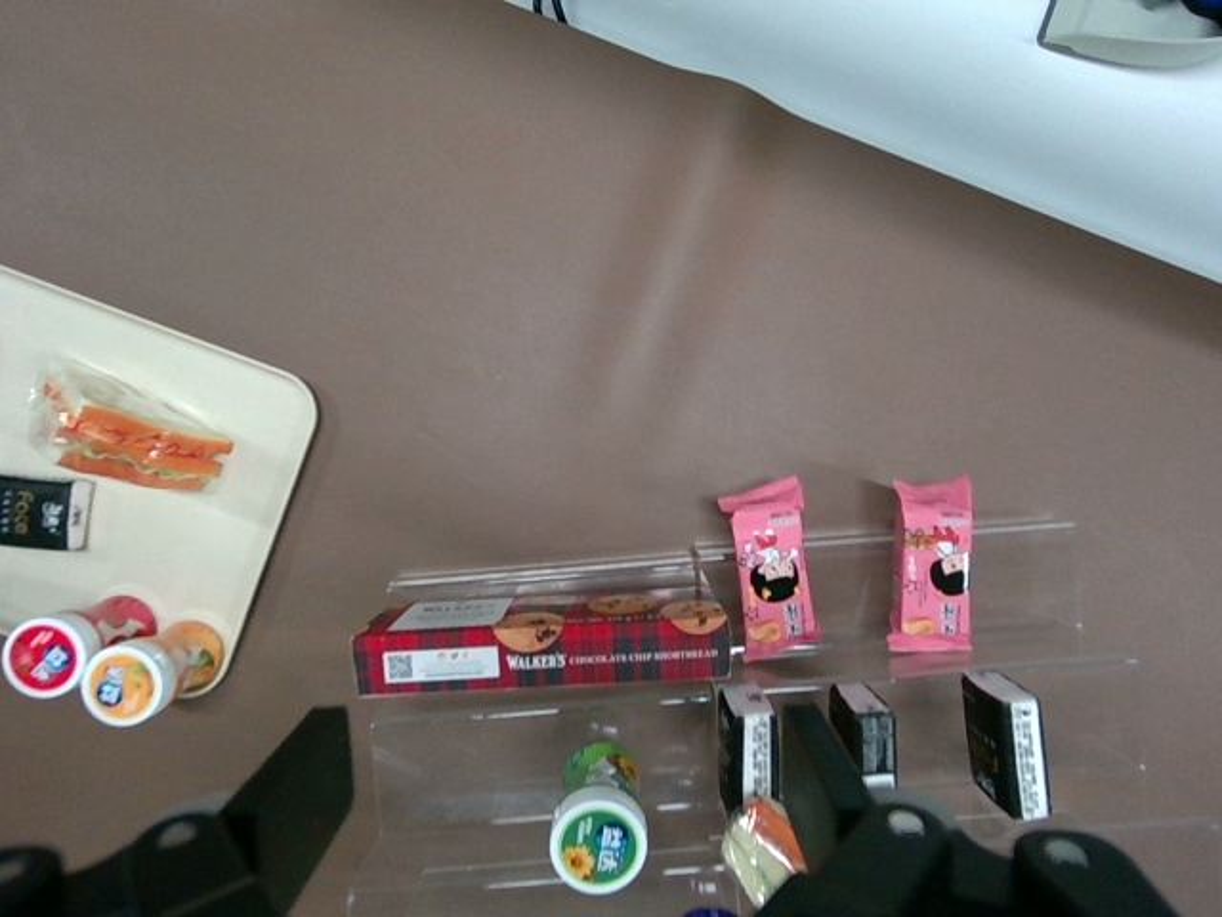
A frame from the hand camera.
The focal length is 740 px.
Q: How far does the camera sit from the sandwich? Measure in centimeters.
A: 53.4 centimeters.
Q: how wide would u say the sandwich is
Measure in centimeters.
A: 7.1 centimeters.
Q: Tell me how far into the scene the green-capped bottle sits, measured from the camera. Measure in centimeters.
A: 40.6 centimeters.
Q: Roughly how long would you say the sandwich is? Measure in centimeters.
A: 15.8 centimeters.
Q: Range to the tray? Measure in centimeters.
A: 57.0 centimeters.
